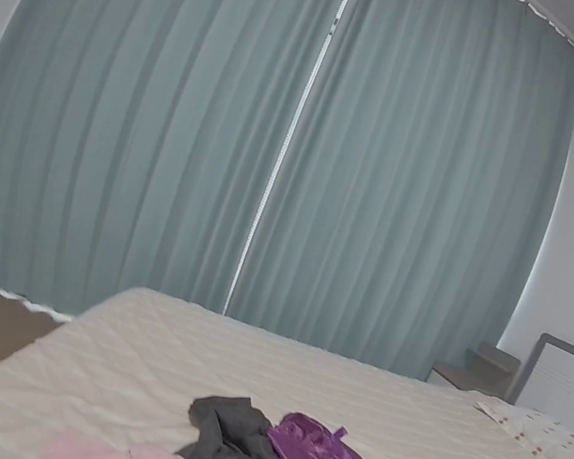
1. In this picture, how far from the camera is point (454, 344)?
That's 167.0 cm.
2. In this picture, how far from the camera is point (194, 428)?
That's 45.8 cm.
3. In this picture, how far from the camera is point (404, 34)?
That's 155.9 cm.
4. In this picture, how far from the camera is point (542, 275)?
That's 159.5 cm.
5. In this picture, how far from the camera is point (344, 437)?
That's 59.7 cm.
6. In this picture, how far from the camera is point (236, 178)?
That's 145.7 cm.
